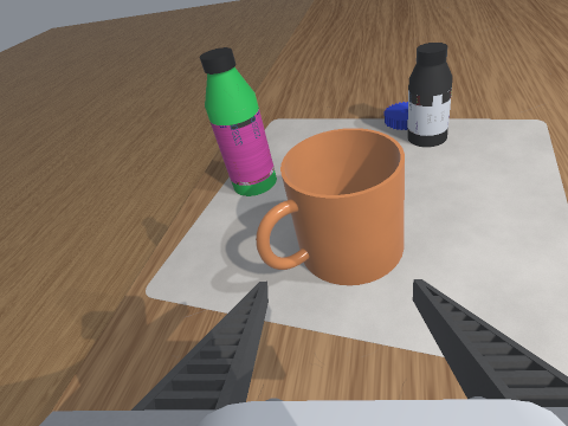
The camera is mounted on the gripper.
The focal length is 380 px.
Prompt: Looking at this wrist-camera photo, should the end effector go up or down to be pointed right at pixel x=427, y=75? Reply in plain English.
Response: I'd say up.

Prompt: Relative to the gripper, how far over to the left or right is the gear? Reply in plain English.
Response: My estimate is 3.8 in right.

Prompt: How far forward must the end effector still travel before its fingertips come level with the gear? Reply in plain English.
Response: The gear: 14.0 in.

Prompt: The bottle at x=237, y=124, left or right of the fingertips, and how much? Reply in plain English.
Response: 3.2 in left, approximately.

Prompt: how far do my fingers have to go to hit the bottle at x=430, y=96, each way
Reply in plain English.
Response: Estimate: 4.4 in right, 3.7 in up and 11.0 in forward.

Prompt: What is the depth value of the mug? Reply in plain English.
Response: Around 10.2 in.

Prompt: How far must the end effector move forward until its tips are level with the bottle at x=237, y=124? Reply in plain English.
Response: Looks like 9.3 in.

